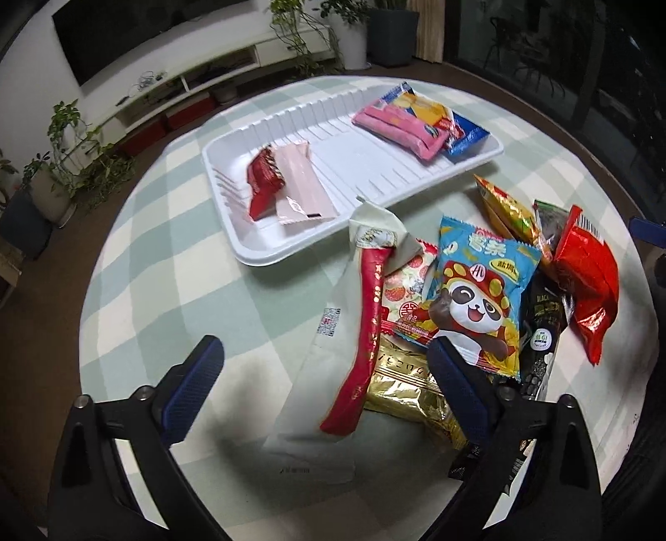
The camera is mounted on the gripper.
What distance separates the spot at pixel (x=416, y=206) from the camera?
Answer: Estimated at 9.1 in.
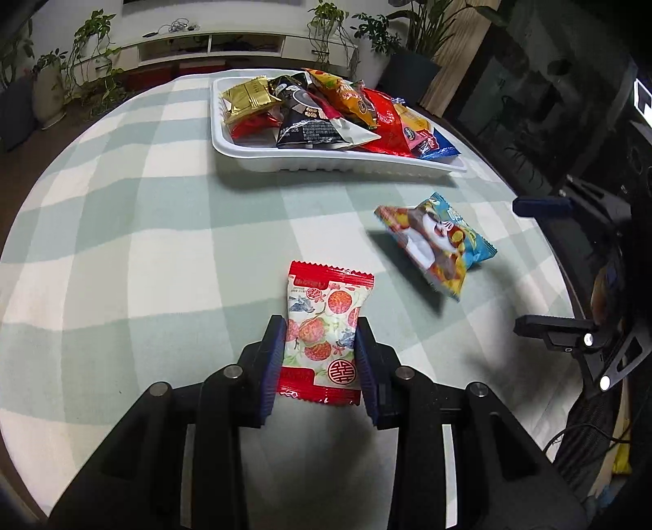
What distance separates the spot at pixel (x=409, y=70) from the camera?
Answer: Estimated at 67.9 in.
